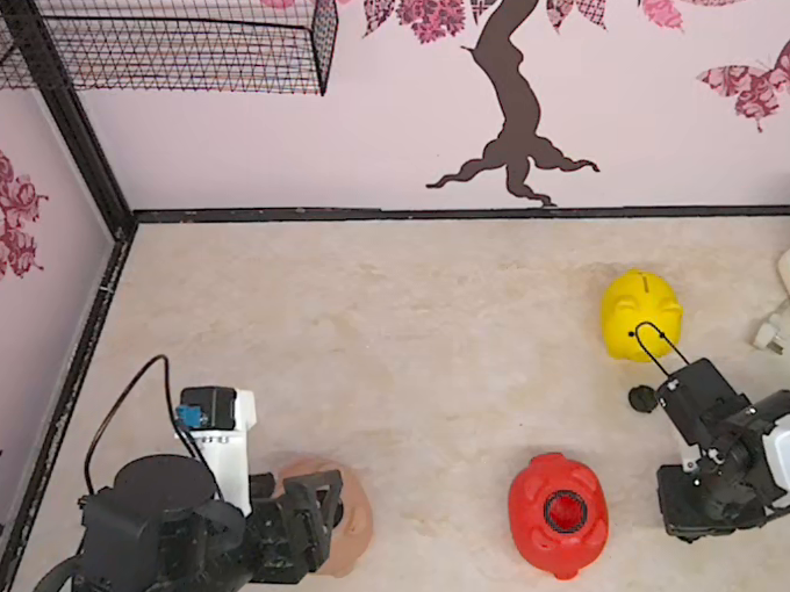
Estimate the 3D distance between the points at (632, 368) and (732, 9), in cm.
46.5
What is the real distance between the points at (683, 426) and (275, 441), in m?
0.485
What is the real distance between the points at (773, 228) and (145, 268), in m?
0.898
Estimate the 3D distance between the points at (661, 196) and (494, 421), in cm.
46.8
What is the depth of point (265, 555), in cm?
59.5
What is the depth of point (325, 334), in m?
1.104
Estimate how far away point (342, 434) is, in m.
1.005
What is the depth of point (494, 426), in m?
1.019
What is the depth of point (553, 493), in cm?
85.1
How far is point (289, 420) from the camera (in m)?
1.023
